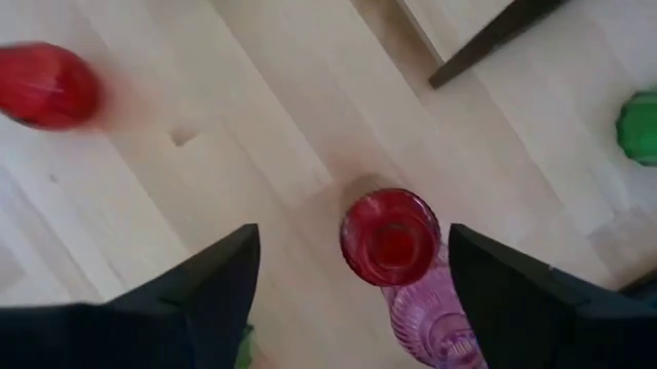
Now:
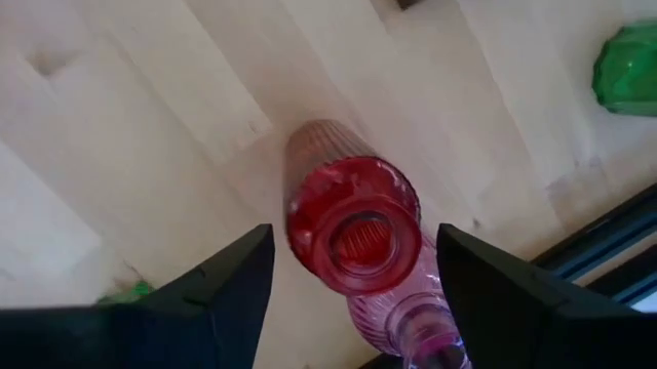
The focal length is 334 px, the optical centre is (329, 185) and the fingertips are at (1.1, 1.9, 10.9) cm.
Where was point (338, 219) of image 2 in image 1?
[376, 229]
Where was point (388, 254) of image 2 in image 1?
[411, 257]
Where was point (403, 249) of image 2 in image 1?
[422, 252]
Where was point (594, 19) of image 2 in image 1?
[608, 87]
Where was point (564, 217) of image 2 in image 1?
[613, 268]
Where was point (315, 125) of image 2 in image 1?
[368, 180]
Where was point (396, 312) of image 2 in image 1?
[430, 323]
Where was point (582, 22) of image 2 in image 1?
[596, 89]
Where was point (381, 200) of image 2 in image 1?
[410, 217]
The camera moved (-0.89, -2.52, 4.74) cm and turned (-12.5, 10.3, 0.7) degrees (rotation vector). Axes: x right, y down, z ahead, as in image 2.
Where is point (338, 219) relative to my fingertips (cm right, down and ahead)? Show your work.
Same point in image 1: (376, 229)
Lens distortion: small
With the camera's turn undone = (376, 229) rotated by (12.5, -10.3, -0.7) degrees = (315, 155)
Parallax in y = 155 − 219 = -64 px
Pixels from centre = 155 − 185 = -30 px
Depth = (focal length × move down − pixels from centre × move ahead) / parallax = (334 × (-2.52) − (-30) × 4.74) / (-64) = (-841.68 − (-142.2)) / (-64) = -699.48 / (-64) = 10.9 cm
Right of the camera = (x − centre x) × depth / focal length = (338 − 329) × 10.9 / 334 = 0.3 cm
Down from the camera = (y − centre y) × depth / focal length = (219 − 185) × 10.9 / 334 = 1.1 cm
From the fingertips = (right, down, depth) − fingertips = (0.3, 1.1, 10.9) − (1.1, 1.9, 10.9) = (-0.8, -0.8, 0.0) cm
Would the fingertips close on that exact spot? yes
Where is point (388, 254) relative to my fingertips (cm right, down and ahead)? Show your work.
Same point in image 1: (411, 257)
Lens distortion: small
With the camera's turn undone = (411, 257) rotated by (12.5, -10.3, -0.7) degrees = (348, 181)
Parallax in y = 181 − 254 = -73 px
Pixels from centre = 181 − 185 = -4 px
Depth = (focal length × move down − pixels from centre × move ahead) / parallax = (334 × (-2.52) − (-4) × 4.74) / (-73) = (-841.68 − (-18.96)) / (-73) = -822.72 / (-73) = 11.3 cm
Right of the camera = (x − centre x) × depth / focal length = (388 − 329) × 11.3 / 334 = 2.0 cm
Down from the camera = (y − centre y) × depth / focal length = (254 − 185) × 11.3 / 334 = 2.3 cm
From the fingertips = (right, down, depth) − fingertips = (2.0, 2.3, 11.3) − (1.1, 1.9, 10.9) = (0.9, 0.4, 0.4) cm
Would the fingertips close on that exact spot? yes
